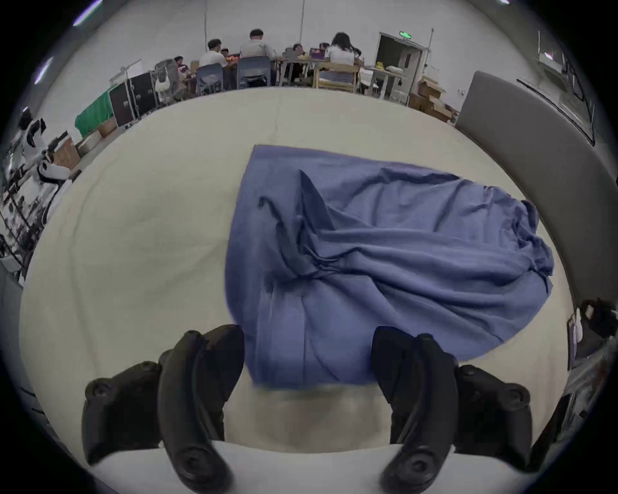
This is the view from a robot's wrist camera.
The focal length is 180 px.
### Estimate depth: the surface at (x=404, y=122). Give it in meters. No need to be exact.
The surface at (x=404, y=122) sits about 0.47 meters away.

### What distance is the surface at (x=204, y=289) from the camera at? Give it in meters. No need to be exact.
Somewhere near 0.13 meters.

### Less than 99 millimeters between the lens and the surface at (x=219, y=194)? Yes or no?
no

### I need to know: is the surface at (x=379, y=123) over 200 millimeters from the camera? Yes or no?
yes

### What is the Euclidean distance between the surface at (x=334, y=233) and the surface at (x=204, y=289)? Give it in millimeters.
roughly 121 millimeters

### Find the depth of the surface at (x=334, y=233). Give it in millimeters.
Around 162 millimeters.

